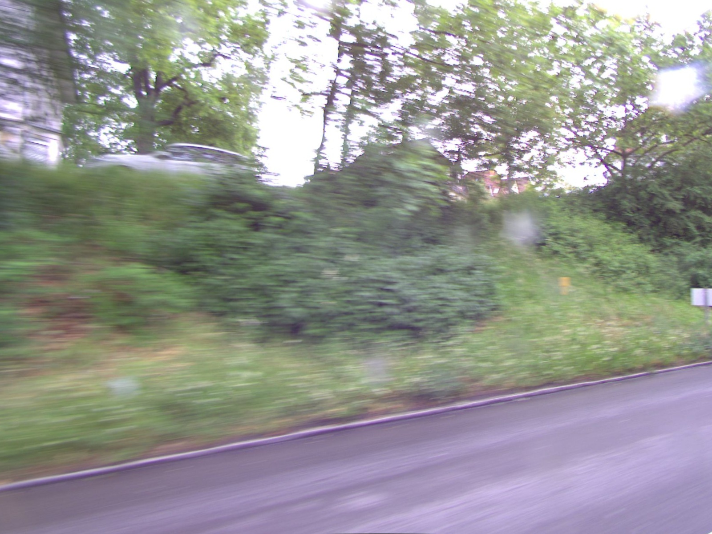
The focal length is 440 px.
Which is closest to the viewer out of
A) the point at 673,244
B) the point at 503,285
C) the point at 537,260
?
the point at 503,285

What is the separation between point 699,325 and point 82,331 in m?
11.6

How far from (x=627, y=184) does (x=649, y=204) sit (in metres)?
1.09

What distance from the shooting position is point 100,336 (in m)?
5.88

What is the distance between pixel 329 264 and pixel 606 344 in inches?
206

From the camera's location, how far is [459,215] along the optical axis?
1329 centimetres

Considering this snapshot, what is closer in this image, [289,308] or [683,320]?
[289,308]

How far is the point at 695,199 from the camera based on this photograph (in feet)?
49.7

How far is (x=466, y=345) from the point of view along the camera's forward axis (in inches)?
282

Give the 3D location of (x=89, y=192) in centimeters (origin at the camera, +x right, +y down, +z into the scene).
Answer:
(-521, -140, 896)

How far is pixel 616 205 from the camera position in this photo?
53.4ft

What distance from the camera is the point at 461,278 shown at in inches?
322

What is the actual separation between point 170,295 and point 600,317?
369 inches

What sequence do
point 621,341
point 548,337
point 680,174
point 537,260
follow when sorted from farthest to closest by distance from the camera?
point 680,174 → point 537,260 → point 621,341 → point 548,337

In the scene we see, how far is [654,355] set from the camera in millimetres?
8116

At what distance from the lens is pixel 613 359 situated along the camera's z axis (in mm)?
7512

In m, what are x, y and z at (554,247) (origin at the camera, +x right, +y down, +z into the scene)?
(6.29, -0.60, 13.52)

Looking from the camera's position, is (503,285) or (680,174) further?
(680,174)

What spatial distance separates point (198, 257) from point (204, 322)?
4.09ft

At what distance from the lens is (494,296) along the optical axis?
29.0ft

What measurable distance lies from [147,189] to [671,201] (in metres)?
16.1

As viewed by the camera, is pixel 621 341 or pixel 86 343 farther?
pixel 621 341

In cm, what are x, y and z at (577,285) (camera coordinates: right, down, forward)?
(588, 46, 1125)
